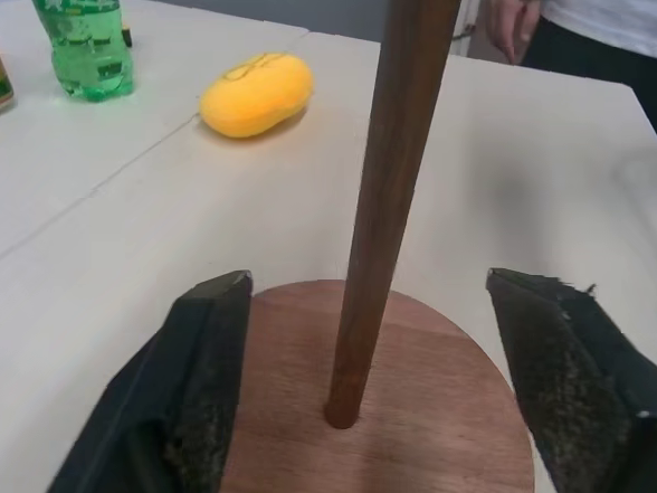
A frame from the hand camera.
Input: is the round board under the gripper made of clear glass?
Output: no, the round board looks like brown wood.
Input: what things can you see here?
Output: wooden pole, round wooden board, yellow soft-looking object, green bottle, gripper fingers, white table, part of a person
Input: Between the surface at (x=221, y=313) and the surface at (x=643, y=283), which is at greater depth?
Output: The surface at (x=643, y=283).
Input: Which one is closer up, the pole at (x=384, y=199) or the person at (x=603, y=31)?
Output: The pole.
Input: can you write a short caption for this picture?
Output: a gripper's dark fingers sit either side of a wooden pole above a round wooden base on a white table.
